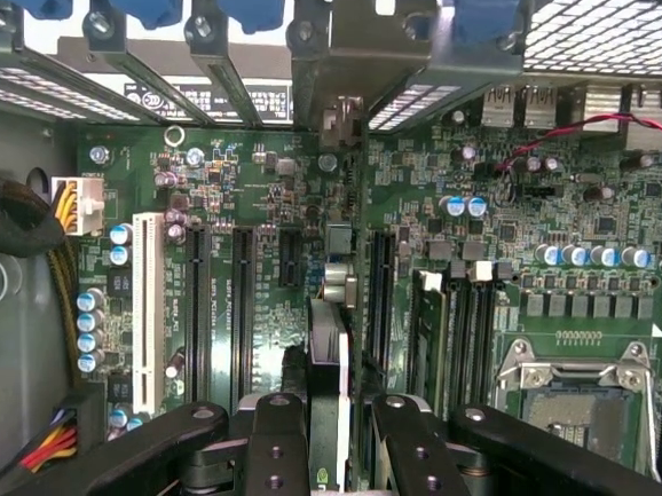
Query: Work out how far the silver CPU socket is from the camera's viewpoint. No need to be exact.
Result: 21 cm
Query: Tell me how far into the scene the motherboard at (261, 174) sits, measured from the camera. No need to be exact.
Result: 20 cm
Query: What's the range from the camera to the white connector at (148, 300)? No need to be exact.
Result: 19 cm
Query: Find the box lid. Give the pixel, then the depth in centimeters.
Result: The camera can't see the box lid from here.
